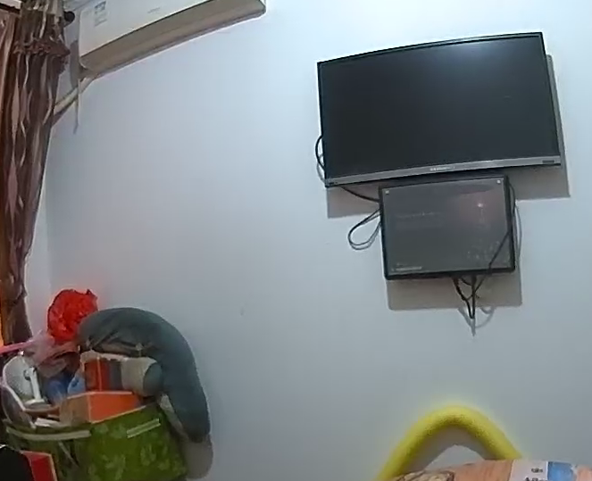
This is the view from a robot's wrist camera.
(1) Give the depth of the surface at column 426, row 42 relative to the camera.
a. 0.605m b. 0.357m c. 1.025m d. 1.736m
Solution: d
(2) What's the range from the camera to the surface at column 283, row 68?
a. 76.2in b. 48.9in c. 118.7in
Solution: a
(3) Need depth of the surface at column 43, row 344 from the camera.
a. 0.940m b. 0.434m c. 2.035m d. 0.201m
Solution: c
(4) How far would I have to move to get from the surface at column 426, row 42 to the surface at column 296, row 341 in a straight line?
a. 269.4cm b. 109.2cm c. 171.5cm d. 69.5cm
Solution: b
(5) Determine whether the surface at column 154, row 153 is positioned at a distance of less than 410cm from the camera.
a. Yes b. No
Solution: a
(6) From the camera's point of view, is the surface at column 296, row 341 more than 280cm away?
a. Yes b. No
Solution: b
